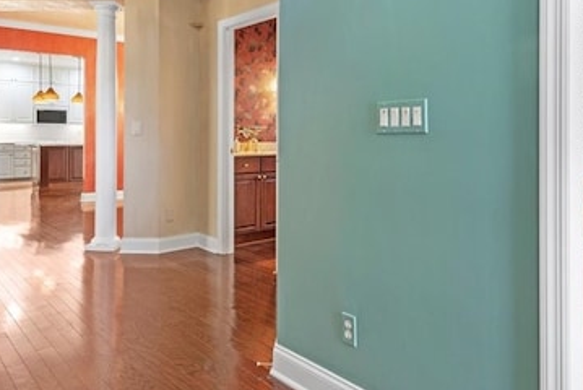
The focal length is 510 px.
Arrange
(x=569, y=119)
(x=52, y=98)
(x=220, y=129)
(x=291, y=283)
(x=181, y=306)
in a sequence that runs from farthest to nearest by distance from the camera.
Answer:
(x=52, y=98) → (x=220, y=129) → (x=181, y=306) → (x=291, y=283) → (x=569, y=119)

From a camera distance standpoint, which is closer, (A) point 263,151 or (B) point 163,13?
(B) point 163,13

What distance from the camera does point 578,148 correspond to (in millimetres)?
1390

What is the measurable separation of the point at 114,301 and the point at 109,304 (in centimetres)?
7

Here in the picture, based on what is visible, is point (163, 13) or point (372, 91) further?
point (163, 13)

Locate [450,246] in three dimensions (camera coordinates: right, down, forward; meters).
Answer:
(0.52, 0.16, 1.70)

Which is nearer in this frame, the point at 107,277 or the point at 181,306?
the point at 181,306

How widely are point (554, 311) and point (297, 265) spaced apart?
1162mm

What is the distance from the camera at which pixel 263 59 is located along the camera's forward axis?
5.97 m

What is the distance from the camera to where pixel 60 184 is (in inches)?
425

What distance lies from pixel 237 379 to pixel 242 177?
9.50ft

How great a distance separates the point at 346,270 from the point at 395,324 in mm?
297

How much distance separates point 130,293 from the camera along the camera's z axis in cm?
375

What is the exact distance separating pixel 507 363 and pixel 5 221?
6.71 metres

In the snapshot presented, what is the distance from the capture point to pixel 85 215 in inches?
281

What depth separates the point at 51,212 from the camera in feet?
24.4

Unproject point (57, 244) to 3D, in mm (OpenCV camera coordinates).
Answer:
(-2456, 503, 5326)

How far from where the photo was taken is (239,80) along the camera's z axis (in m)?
5.80

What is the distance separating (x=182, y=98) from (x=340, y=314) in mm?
3418

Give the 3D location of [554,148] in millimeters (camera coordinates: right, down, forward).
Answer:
(719, -131, 1397)

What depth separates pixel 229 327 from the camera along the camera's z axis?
3.13 meters

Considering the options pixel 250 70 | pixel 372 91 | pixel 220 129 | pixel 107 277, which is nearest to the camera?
pixel 372 91

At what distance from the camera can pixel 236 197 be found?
5118 millimetres
